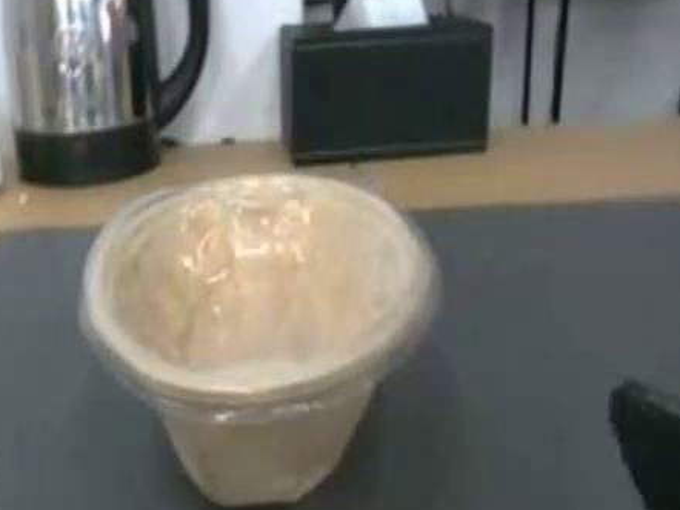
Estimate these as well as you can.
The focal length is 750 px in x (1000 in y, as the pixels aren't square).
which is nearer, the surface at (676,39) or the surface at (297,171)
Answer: The surface at (297,171)
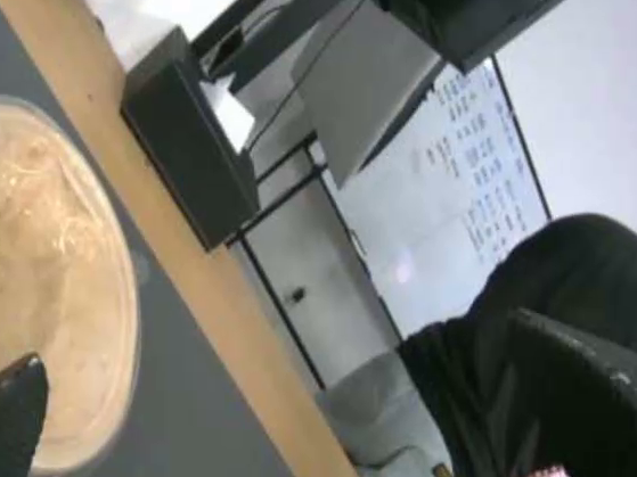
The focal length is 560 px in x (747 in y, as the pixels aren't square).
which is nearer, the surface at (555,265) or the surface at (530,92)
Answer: The surface at (555,265)
